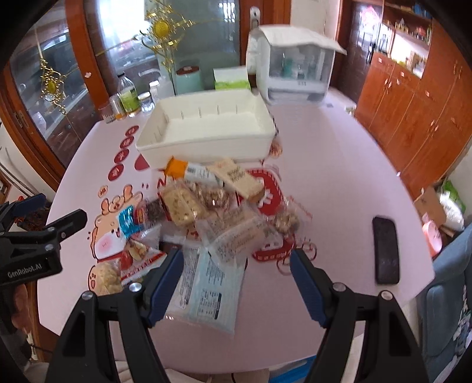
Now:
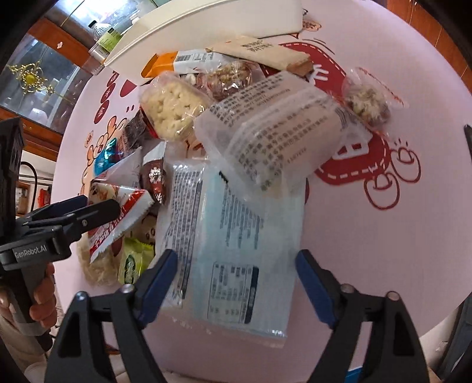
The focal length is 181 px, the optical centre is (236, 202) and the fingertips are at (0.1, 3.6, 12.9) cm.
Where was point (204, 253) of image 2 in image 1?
[198, 284]
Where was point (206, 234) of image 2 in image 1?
[200, 277]
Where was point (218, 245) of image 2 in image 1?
[204, 282]
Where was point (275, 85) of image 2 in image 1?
[238, 214]
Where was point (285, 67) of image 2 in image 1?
[247, 198]
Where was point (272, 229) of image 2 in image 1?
[228, 278]
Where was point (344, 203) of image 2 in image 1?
[264, 270]
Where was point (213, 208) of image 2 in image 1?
[203, 266]
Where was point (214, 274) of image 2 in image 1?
[202, 293]
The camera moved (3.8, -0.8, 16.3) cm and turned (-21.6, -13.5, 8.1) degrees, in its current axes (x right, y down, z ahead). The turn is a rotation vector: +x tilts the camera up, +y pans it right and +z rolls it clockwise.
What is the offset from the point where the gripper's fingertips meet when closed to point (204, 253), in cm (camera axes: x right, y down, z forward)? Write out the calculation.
In image 1: (198, 284)
Lens distortion: small
Without the rotation = (198, 284) rotated by (21.6, 13.5, -8.1) degrees = (249, 211)
Disparity in x = 249 - 204 = 45 px
Pixels from centre = 249 - 236 = 13 px
Depth = (focal length * move right - pixels from centre * move ahead) / disparity = (181 * 3.8 - 13 * 16.3) / 45 = (687.8 - 211.9) / 45 = 475.9 / 45 = 10.6 cm
Right of the camera = (x - centre x) * depth / focal length = (204 - 236) * 10.6 / 181 = -1.9 cm
Down from the camera = (y - centre y) * depth / focal length = (253 - 202) * 10.6 / 181 = 3.0 cm
From the fingertips = (right, down, depth) - fingertips = (-1.9, 3.0, 10.6) - (0.1, 3.6, 12.9) = (-2.0, -0.6, -2.3) cm
Is that point where the fingertips would close? maybe
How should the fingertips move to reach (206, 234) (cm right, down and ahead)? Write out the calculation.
In image 1: (200, 277)
Lens distortion: too large to triangulate
Depth by eye: about 11.8 cm
Right of the camera = (x - centre x) * depth / focal length = (206 - 236) * 11.8 / 181 = -2.0 cm
Down from the camera = (y - centre y) * depth / focal length = (234 - 202) * 11.8 / 181 = 2.1 cm
From the fingertips = (right, down, depth) - fingertips = (-2.0, 2.1, 11.8) - (0.1, 3.6, 12.9) = (-2.1, -1.5, -1.1) cm
Is that point where the fingertips would close? maybe
